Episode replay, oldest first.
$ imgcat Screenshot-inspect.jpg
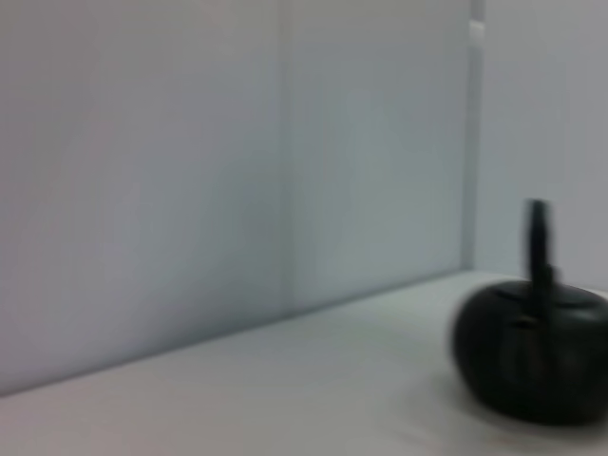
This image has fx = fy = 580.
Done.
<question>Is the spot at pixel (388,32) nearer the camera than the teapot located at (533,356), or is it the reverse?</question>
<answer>teapot located at (533,356)</answer>
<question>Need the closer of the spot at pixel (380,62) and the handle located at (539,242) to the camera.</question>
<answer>handle located at (539,242)</answer>
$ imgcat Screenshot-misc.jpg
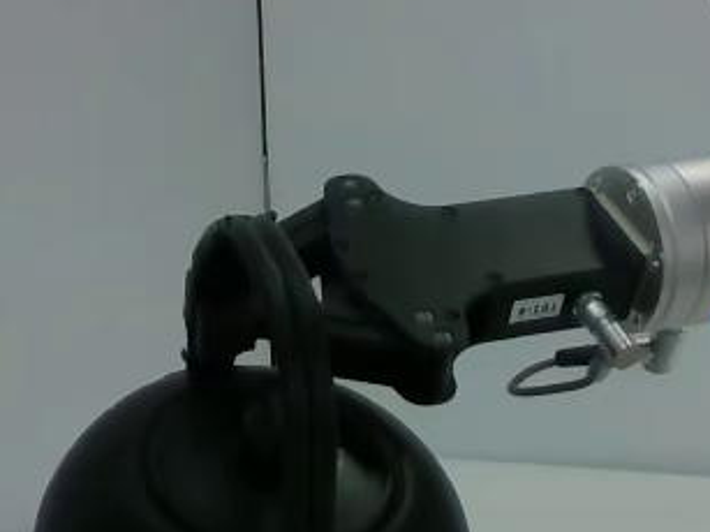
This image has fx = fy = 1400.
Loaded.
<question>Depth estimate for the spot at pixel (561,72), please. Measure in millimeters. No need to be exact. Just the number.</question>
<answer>899</answer>
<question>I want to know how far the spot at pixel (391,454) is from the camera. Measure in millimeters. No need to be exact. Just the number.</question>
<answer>384</answer>
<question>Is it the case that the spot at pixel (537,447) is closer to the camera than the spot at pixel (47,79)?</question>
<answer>no</answer>
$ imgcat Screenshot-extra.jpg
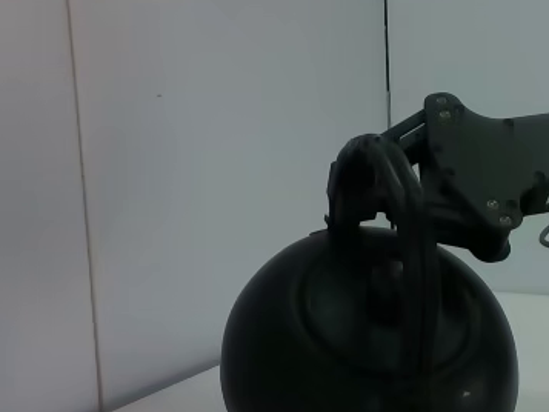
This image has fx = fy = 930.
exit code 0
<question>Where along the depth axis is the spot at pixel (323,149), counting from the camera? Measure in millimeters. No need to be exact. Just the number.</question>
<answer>878</answer>
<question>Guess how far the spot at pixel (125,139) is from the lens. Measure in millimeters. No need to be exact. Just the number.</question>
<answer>675</answer>
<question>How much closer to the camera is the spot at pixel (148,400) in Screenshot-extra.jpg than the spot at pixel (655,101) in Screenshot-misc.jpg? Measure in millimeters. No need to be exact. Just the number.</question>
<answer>207</answer>
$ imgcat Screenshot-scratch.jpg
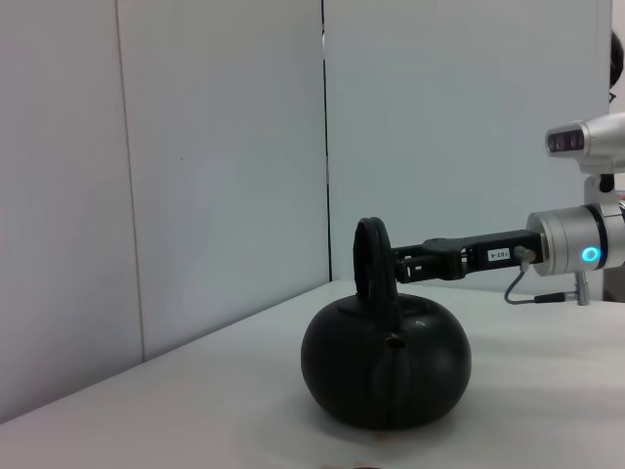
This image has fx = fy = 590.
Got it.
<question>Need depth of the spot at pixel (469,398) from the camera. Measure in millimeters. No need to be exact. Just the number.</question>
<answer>507</answer>
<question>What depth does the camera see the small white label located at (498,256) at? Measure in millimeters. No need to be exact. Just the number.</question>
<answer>490</answer>
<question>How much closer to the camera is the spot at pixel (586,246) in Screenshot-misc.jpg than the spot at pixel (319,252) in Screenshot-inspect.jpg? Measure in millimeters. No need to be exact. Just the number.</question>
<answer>271</answer>
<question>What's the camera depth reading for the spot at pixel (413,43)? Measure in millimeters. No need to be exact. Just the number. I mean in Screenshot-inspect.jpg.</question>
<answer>802</answer>
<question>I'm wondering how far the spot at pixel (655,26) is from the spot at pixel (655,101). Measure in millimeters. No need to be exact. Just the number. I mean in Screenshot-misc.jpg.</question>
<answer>43</answer>
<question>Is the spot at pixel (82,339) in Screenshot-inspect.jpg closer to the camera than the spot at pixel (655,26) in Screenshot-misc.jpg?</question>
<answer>yes</answer>
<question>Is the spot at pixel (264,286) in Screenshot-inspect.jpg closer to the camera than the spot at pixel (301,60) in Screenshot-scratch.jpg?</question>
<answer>yes</answer>
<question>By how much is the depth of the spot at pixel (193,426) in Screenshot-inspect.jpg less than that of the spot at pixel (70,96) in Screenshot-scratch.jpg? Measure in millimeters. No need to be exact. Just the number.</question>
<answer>155</answer>
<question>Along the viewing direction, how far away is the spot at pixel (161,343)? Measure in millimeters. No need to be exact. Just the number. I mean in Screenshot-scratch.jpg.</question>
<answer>674</answer>
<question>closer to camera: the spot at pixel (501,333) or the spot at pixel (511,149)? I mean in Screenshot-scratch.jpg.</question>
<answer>spot at pixel (501,333)</answer>
